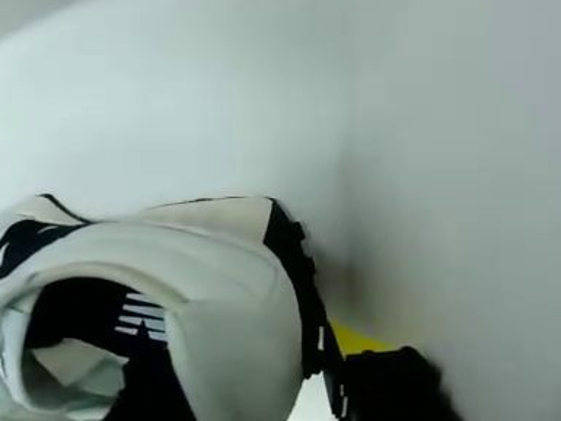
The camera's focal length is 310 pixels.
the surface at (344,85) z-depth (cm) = 14.3
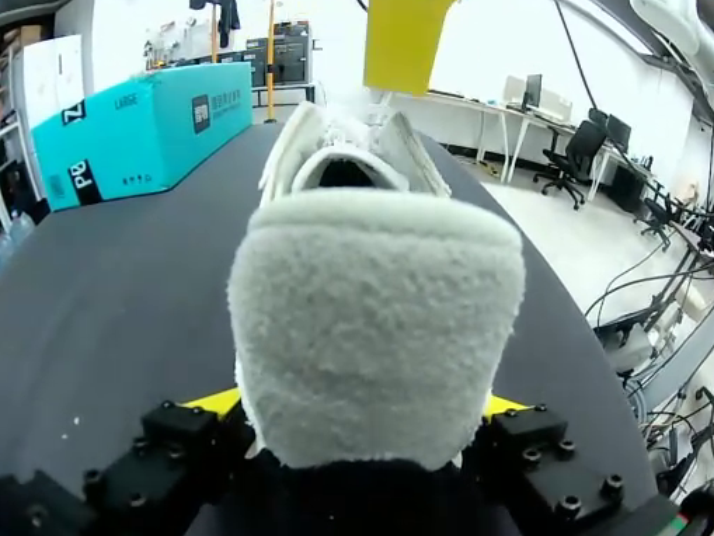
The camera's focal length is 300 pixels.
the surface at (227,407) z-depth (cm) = 8.2
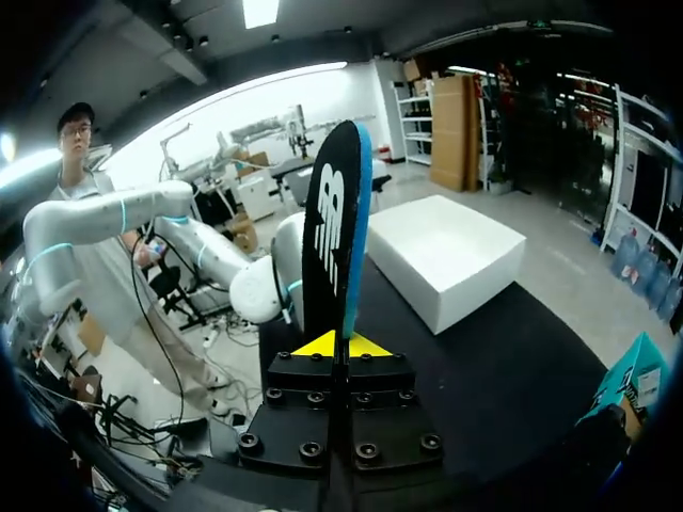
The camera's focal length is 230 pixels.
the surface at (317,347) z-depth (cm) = 9.6
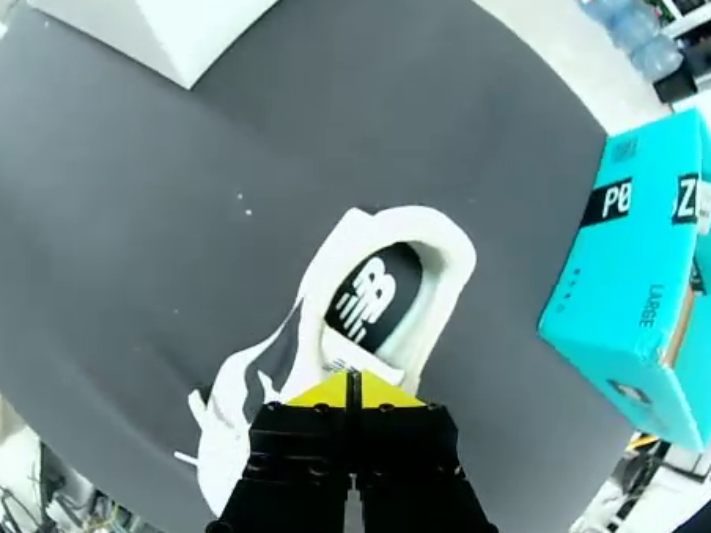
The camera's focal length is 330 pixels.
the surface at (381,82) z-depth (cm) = 26.9
